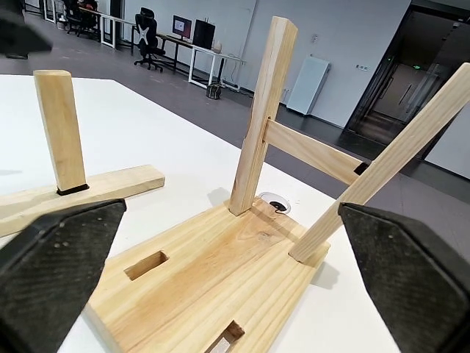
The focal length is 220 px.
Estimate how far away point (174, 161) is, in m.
0.403
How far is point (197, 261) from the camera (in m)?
0.210
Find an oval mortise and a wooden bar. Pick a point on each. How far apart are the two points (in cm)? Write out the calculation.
Oval mortise: pixel (152, 261), depth ~ 20.3 cm
Wooden bar: pixel (283, 32), depth ~ 21.0 cm
Gap in the image plane ~ 24.5 cm
Depth gap = 21.0 - 20.3 = 0.7 cm
Distance = sqrt(gap in the image plane**2 + depth gap**2) = sqrt(24.5**2 + 0.7**2) = 24.5 cm
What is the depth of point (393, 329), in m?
0.065
